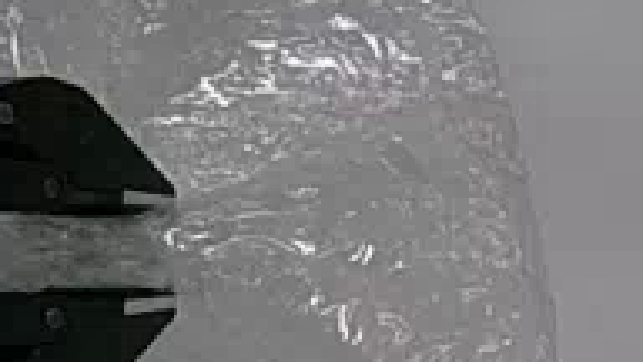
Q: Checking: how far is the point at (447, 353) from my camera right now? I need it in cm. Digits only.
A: 23.8
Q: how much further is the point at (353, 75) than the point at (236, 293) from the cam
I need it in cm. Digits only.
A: 4.6
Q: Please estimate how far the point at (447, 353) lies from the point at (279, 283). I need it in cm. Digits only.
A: 6.1
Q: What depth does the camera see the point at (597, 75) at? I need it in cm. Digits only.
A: 34.5
